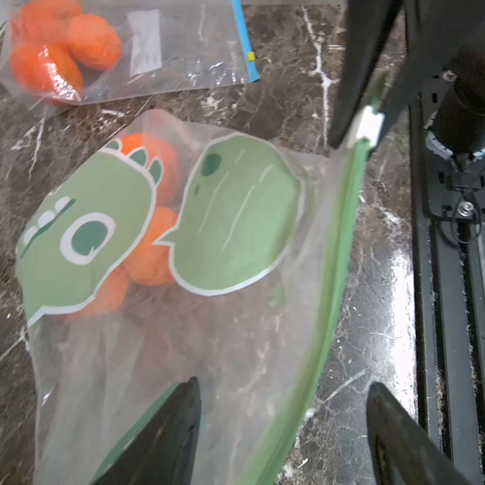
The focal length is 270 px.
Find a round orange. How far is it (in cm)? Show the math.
Location: (45, 69)
Edges: (41, 93), (51, 45)
Apparent span = sqrt((51 - 41)**2 + (93 - 45)**2) = 49 px
Actual span ~ 6.0 cm
Distance from the camera = focal length * actual span / apparent span = 270 * 6.0 / 49 = 33.1 cm
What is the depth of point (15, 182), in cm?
35.6
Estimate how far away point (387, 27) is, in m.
0.099
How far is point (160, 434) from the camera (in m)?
0.070
